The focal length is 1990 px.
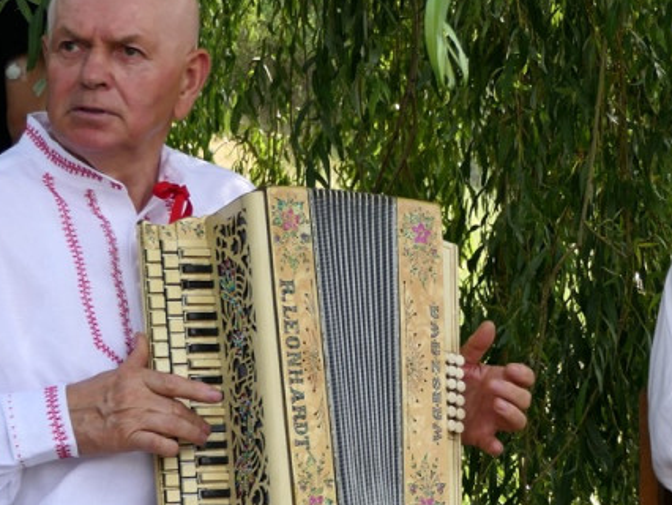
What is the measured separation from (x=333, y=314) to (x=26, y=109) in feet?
4.23

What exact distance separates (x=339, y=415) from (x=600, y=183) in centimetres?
132

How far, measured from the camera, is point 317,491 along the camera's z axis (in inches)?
112

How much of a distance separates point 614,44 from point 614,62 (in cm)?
4

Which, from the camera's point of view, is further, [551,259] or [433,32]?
[551,259]

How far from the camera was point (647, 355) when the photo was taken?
402cm

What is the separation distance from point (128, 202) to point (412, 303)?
519 mm

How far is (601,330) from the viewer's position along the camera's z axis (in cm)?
399

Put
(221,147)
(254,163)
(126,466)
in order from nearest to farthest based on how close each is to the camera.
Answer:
(126,466)
(254,163)
(221,147)

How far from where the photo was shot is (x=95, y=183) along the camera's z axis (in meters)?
3.22

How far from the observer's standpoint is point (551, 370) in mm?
4076

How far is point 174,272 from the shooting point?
2.92m

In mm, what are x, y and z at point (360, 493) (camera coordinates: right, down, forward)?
(35, 350, 2892)

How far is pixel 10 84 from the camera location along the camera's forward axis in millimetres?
4073

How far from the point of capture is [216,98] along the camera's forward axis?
4984 millimetres

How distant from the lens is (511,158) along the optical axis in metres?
4.04

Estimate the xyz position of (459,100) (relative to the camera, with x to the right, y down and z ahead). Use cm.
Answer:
(26, -32, 424)

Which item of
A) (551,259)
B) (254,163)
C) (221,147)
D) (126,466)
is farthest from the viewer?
(221,147)

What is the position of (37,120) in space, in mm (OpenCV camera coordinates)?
(-480, -211, 3283)

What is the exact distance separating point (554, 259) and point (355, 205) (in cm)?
109

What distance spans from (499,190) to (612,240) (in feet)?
0.86

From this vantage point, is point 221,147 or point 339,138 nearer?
point 339,138

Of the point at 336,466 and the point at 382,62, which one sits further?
the point at 382,62
